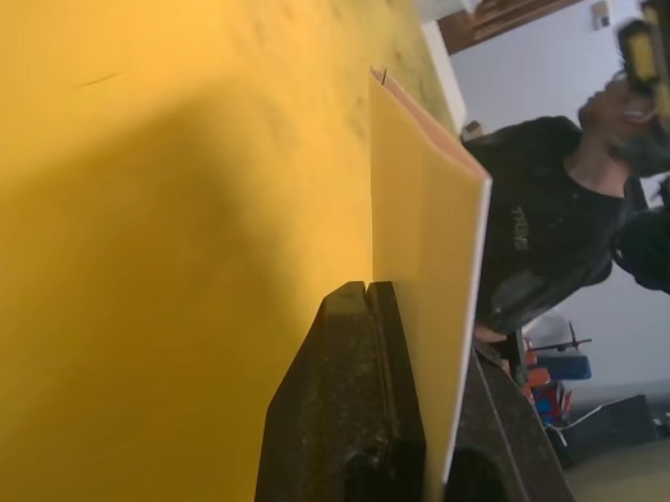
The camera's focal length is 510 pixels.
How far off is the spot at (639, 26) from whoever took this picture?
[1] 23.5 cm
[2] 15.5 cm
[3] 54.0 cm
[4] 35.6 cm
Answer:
1
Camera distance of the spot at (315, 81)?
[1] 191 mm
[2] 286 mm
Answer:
1
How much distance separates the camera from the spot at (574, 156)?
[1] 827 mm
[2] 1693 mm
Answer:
1
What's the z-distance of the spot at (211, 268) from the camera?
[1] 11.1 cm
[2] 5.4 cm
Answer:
1
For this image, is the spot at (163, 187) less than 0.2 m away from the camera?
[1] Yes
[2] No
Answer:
1
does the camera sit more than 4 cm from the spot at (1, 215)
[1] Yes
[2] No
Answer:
1
